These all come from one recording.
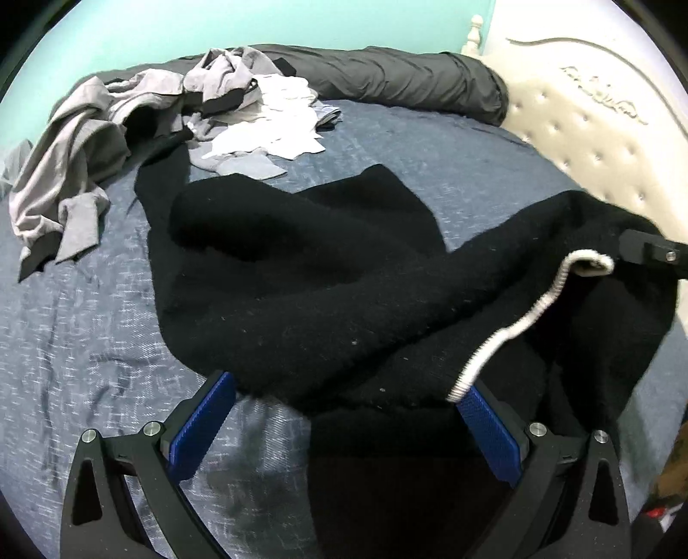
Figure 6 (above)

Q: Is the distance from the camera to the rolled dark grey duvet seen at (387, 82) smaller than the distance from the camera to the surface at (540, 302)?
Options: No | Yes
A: No
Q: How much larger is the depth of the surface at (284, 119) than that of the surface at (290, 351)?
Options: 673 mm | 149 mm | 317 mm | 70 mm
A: 317 mm
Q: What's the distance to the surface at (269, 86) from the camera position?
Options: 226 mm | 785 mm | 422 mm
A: 422 mm
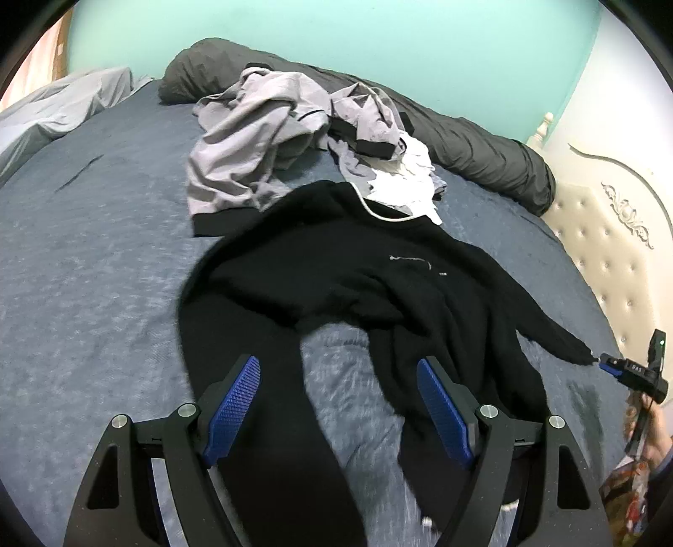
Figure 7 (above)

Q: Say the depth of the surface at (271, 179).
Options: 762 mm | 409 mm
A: 409 mm
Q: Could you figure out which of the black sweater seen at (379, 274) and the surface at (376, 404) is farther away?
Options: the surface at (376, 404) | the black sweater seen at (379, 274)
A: the black sweater seen at (379, 274)
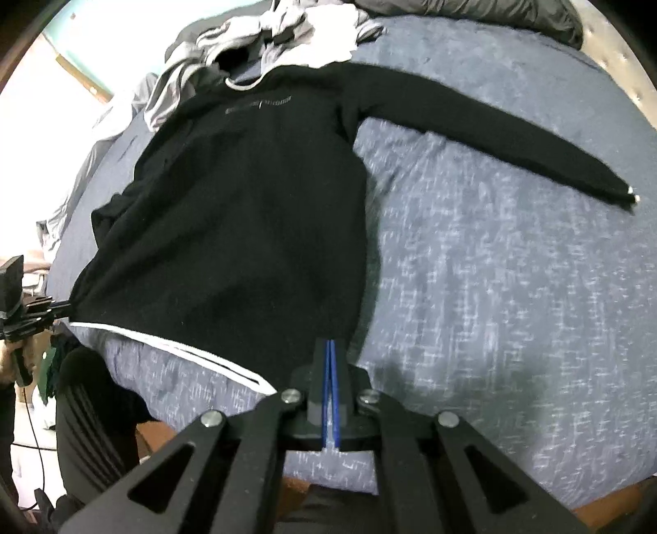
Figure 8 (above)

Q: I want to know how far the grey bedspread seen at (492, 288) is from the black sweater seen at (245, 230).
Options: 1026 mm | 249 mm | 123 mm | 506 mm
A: 249 mm
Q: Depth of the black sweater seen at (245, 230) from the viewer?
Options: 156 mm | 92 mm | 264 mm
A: 264 mm
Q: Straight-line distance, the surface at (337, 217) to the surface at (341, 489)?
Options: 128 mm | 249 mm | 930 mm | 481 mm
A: 249 mm
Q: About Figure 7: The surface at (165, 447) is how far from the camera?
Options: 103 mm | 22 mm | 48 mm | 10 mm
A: 48 mm
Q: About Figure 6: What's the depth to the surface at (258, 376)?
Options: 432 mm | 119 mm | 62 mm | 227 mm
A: 119 mm
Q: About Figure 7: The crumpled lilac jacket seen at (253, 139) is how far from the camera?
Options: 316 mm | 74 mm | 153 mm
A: 316 mm
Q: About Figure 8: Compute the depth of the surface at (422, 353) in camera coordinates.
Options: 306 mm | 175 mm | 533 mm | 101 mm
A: 175 mm
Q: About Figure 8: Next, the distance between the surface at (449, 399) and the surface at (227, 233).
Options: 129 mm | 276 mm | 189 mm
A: 276 mm
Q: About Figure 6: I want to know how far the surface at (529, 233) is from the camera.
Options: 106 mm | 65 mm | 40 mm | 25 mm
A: 106 mm
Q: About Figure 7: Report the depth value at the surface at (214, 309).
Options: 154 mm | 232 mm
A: 232 mm
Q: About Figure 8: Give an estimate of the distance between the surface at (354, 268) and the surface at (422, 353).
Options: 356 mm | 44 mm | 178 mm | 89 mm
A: 89 mm
